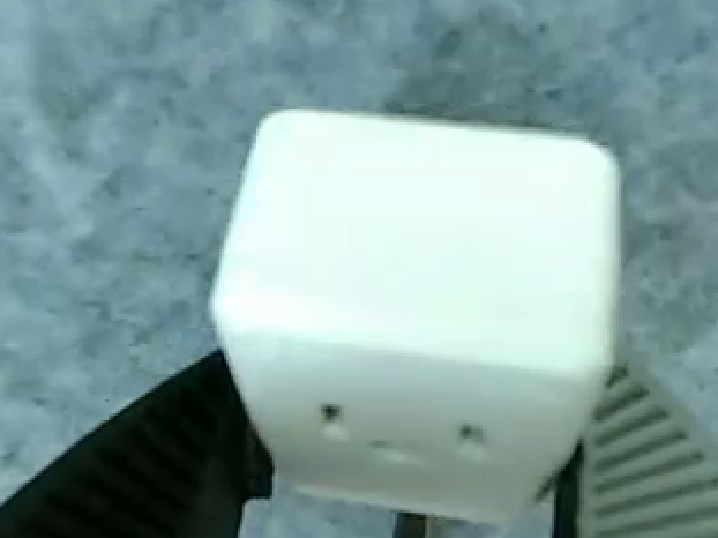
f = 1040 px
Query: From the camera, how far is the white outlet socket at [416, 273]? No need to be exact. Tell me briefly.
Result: The distance between the lens and the white outlet socket at [416, 273] is 3 inches.
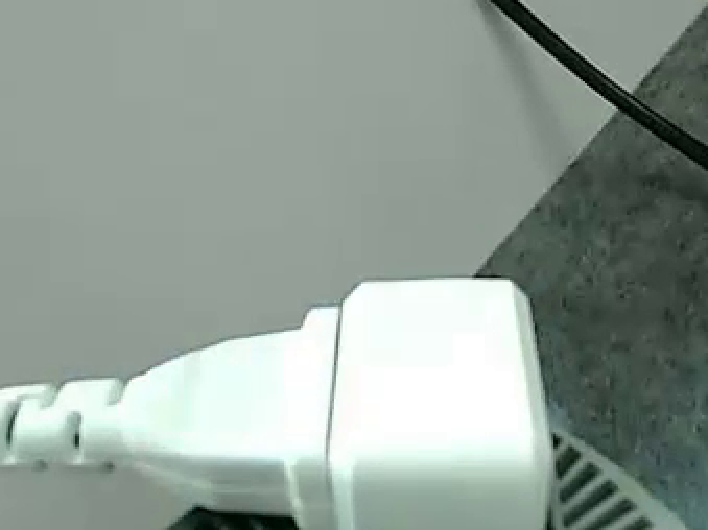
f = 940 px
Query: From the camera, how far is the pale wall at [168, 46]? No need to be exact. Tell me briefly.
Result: The distance between the lens and the pale wall at [168, 46] is 9 inches.
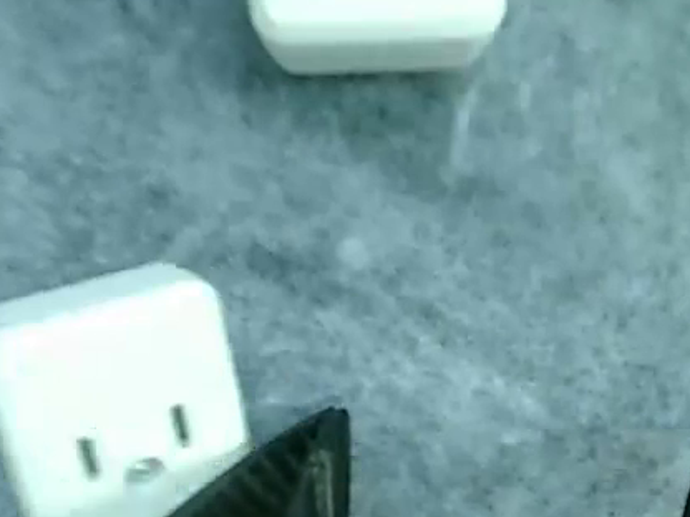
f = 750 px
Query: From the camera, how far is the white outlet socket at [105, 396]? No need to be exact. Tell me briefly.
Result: The distance between the lens and the white outlet socket at [105, 396] is 4 inches.
